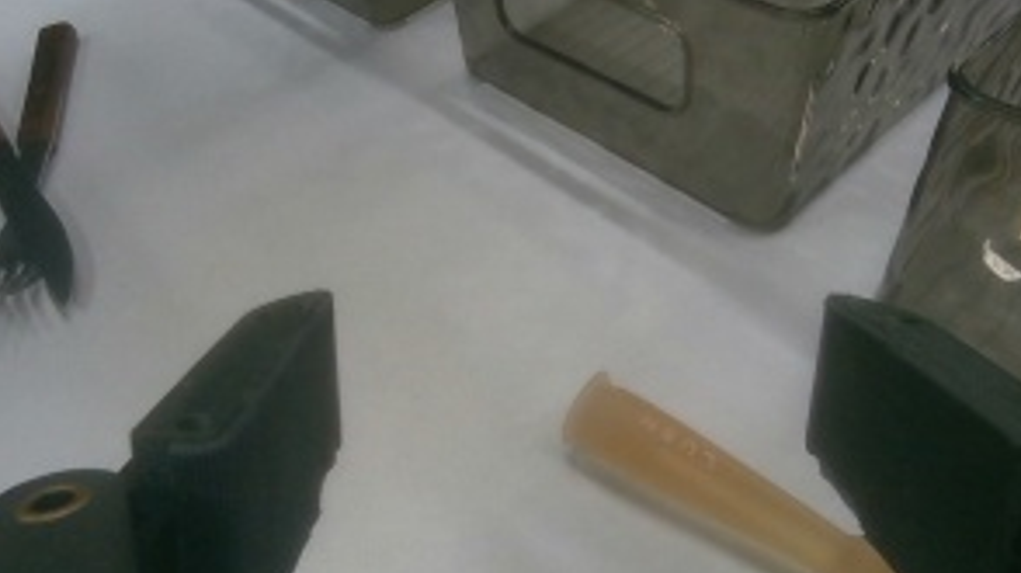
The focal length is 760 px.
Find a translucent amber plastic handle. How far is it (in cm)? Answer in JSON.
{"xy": [717, 487], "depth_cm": 17.4}
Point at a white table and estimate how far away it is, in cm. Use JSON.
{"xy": [345, 168], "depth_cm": 28.3}
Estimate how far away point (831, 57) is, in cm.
19.5
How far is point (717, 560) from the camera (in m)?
0.174
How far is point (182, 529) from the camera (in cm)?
6.5
